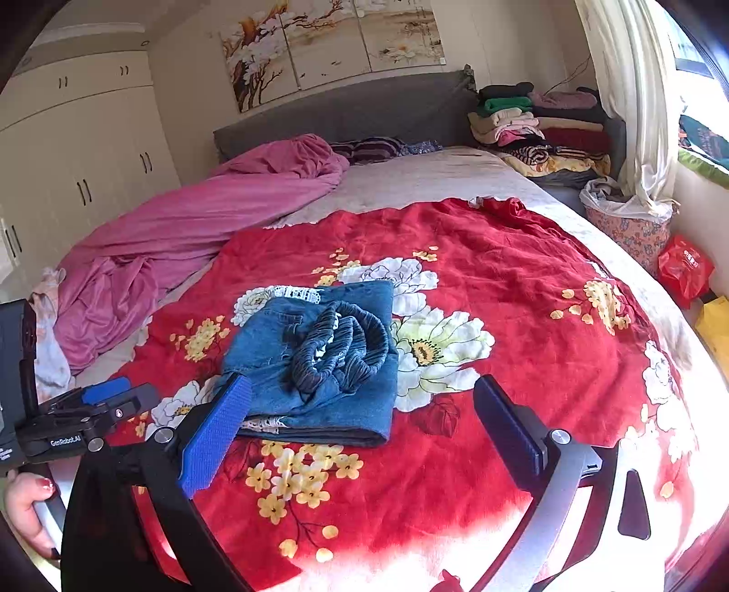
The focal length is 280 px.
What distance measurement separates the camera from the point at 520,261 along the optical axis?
36.5 centimetres

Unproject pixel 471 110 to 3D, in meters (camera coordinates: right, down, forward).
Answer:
(0.785, -1.348, 1.555)

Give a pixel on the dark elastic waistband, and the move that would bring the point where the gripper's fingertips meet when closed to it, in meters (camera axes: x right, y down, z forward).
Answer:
(342, 346), offset (-0.019, 0.007, 0.123)

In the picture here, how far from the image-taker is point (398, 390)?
25.0cm

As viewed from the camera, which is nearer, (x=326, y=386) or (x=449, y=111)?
(x=326, y=386)

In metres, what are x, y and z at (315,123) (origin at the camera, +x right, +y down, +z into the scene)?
(-0.350, -1.329, 1.790)

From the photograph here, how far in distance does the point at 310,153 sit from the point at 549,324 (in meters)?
1.217

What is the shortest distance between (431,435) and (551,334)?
0.167 meters

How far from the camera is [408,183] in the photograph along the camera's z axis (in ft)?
3.145

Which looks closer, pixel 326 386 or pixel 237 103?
pixel 326 386

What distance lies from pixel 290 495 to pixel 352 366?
128mm

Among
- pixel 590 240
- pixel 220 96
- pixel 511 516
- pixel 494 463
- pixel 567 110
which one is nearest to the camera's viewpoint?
pixel 511 516

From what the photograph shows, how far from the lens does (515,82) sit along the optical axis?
4.702 feet

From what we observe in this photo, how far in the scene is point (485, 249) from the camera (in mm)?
419

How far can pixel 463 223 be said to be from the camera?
50.3cm

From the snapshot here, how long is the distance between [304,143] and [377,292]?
46.59 inches

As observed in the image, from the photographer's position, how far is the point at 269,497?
0.607ft

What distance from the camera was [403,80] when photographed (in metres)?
1.564

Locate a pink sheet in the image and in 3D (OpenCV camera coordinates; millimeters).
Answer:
(182, 219), at (-508, -227, 653)
